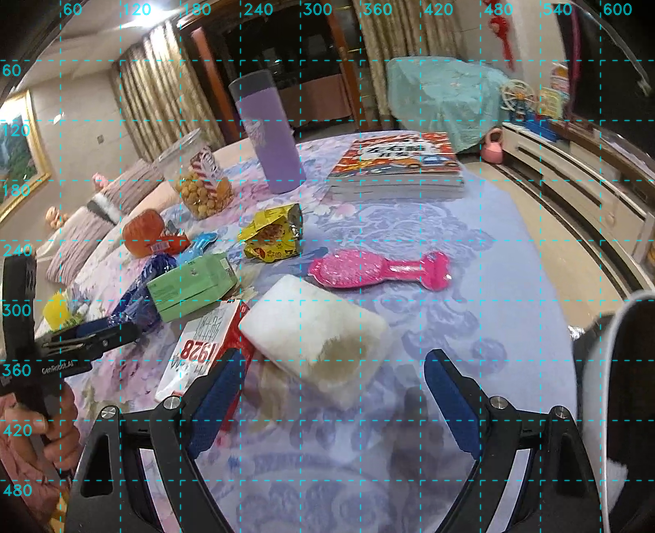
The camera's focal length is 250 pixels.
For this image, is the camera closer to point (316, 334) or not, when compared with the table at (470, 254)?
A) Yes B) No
A)

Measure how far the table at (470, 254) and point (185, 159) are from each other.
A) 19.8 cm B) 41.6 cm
B)

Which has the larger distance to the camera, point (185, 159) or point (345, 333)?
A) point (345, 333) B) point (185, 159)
B)

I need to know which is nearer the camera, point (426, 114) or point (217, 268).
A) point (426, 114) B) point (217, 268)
B)

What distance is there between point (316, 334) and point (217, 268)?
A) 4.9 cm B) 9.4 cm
B)

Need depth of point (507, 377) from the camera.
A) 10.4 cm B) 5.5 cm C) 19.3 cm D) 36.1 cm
A)

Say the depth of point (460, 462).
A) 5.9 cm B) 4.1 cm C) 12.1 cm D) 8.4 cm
D)

